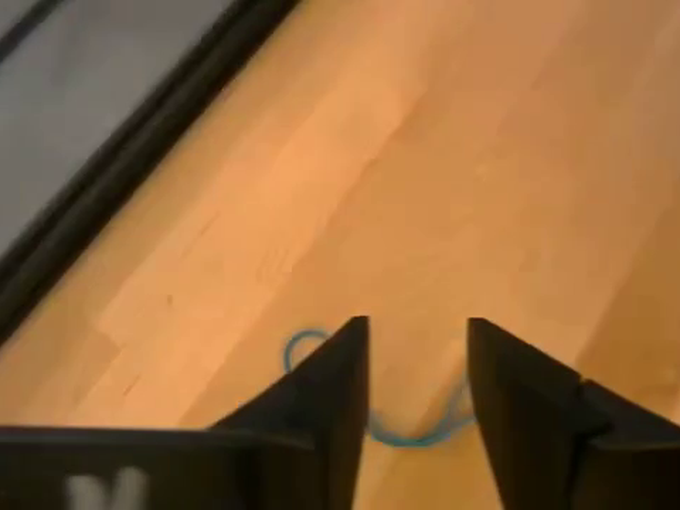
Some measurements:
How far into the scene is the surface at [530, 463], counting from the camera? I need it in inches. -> Roughly 2.8in.
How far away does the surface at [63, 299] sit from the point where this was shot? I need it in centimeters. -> Roughly 24.5cm from the viewpoint.
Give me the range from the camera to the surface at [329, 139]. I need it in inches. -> Close to 10.2in.
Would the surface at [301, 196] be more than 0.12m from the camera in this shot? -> Yes.
